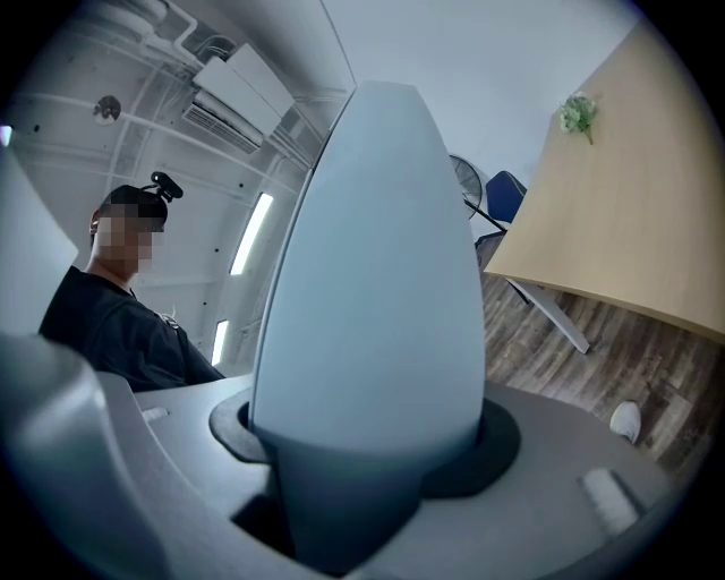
> I need the actual distance from the surface at column 492, row 293 to the surface at column 235, row 188, not the on-screen one.
15.8ft.
> between the surface at column 492, row 293 and the surface at column 225, row 235 which is further from camera
The surface at column 225, row 235.
> Of the two, the surface at column 488, row 288 and the surface at column 291, row 153, which one is farther back?
The surface at column 291, row 153.
